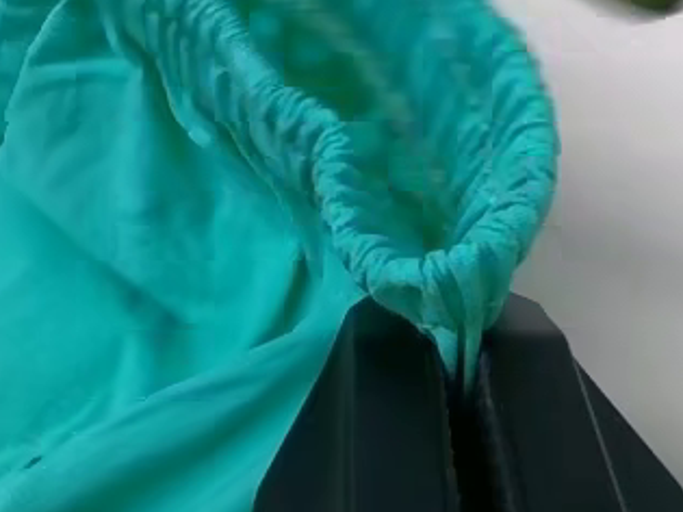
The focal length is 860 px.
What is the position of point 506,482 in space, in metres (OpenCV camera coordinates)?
(0.012, 0.017, 0.065)

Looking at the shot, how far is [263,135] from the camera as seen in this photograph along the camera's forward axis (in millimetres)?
108

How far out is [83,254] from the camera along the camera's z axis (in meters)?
0.140

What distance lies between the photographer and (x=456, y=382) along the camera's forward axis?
0.250ft

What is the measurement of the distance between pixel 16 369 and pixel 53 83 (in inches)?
1.93

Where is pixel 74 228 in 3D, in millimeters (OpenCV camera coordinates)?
(-43, -4, 139)

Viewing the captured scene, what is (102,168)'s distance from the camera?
0.139m

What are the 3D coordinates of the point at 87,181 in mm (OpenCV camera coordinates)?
(-41, -12, 139)

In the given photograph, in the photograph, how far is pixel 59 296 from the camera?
0.139m

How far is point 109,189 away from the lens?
137mm

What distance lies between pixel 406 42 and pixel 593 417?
5.4 cm

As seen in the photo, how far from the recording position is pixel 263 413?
0.366ft

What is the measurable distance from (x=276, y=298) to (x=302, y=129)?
0.029 metres

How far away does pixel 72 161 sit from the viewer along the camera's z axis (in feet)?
0.464

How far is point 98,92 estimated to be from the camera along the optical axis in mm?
142

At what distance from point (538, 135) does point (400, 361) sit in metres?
0.027

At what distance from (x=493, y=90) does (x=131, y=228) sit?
66 mm
